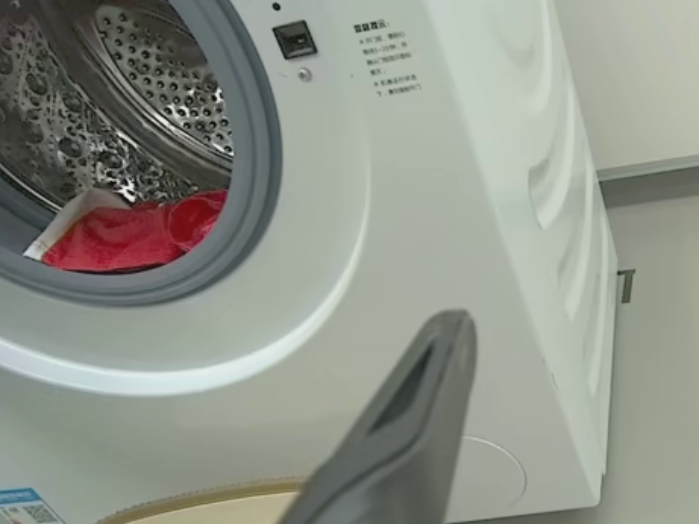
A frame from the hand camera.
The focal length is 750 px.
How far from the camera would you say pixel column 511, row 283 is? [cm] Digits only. 50.0
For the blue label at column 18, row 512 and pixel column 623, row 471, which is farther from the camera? blue label at column 18, row 512
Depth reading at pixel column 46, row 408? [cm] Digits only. 70.3
